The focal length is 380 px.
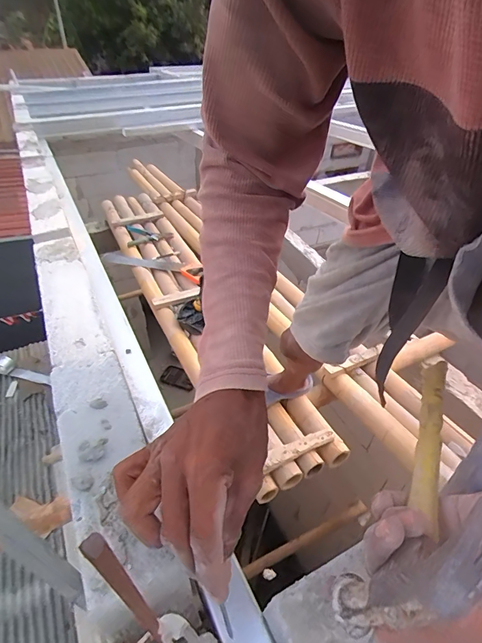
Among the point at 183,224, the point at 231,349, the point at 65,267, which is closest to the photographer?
the point at 231,349

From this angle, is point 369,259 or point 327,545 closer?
point 369,259

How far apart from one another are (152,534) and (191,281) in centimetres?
136.8

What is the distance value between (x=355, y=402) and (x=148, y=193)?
1.658 metres

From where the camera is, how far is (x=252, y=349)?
0.321 meters

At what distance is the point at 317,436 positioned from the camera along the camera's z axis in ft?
3.478

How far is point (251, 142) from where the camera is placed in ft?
1.094

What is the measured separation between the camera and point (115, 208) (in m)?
2.076

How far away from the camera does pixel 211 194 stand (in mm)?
361

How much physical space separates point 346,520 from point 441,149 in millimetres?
2422

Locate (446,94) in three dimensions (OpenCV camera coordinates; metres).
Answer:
(0.101, -0.111, 0.188)

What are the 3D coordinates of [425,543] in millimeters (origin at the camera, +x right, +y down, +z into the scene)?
(111, 133, 230)

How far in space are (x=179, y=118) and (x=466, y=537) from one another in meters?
2.293

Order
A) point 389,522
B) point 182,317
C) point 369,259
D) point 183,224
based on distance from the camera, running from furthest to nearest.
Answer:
point 183,224, point 182,317, point 369,259, point 389,522

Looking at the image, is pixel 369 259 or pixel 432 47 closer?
pixel 432 47

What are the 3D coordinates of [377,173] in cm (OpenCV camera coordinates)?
(13.3, -14.5, 37.4)

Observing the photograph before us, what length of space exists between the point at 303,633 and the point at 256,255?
28.9 centimetres

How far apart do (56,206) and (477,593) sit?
3.204 feet

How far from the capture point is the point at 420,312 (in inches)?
13.02

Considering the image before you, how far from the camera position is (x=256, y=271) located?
34.5cm

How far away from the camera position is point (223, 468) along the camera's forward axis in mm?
259

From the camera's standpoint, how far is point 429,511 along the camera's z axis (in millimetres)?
262

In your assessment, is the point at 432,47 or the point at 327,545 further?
the point at 327,545
